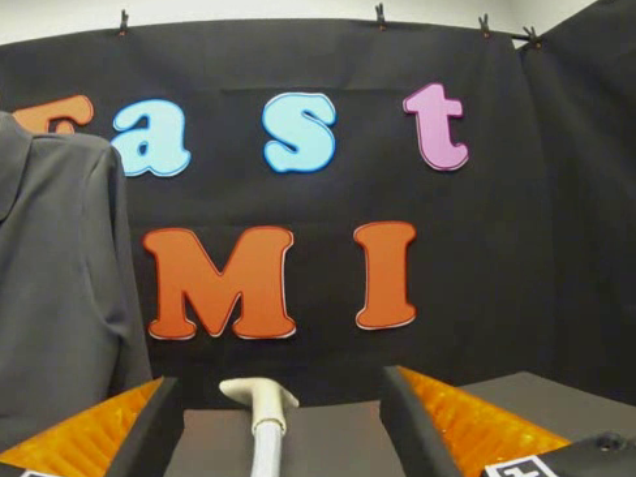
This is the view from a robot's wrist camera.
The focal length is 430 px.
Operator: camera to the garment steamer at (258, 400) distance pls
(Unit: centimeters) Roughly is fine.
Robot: 47 cm
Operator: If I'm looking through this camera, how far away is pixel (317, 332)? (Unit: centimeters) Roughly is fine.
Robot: 110 cm
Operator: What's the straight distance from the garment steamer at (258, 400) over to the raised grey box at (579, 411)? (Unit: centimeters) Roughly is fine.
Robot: 41 cm
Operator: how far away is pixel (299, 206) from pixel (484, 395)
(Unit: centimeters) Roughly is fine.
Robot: 72 cm
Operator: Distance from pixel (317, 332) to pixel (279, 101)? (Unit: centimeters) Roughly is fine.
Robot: 73 cm
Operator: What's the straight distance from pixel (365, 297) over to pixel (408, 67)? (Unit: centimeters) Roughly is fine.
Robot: 80 cm
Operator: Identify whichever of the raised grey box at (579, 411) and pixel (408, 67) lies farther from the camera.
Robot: pixel (408, 67)
